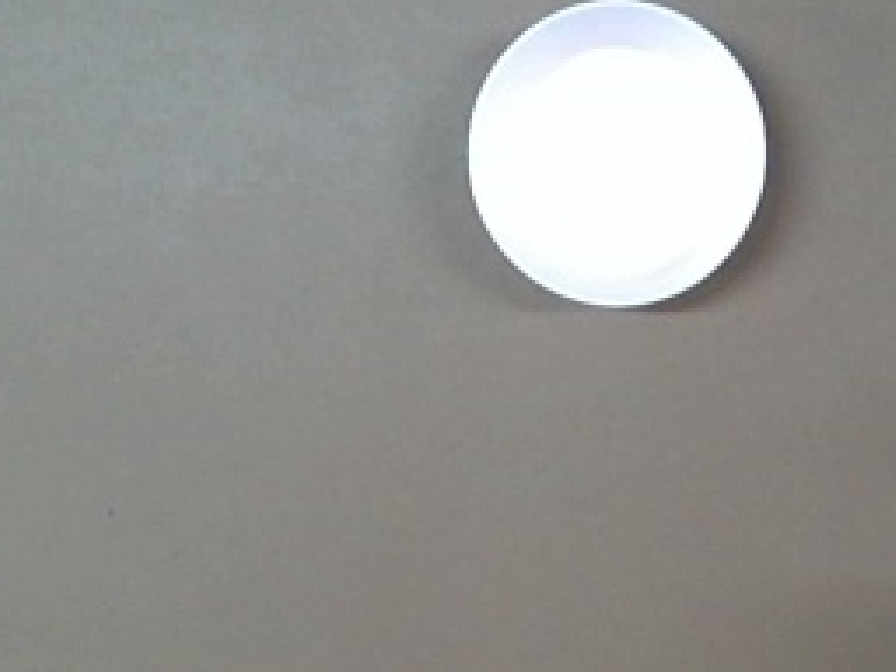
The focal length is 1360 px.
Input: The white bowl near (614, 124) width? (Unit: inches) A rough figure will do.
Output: ~5 in
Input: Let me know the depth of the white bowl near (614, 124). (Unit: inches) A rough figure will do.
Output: ~23 in
